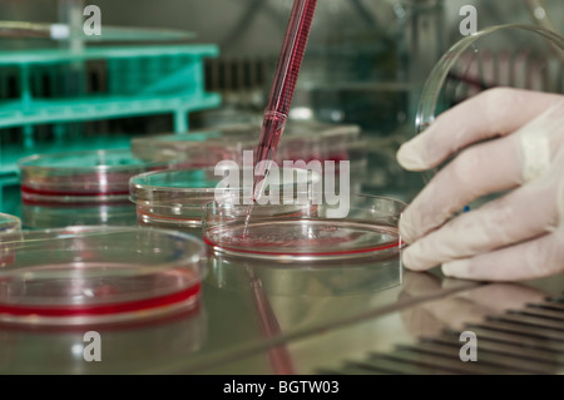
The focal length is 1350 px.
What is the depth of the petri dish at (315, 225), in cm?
58.8
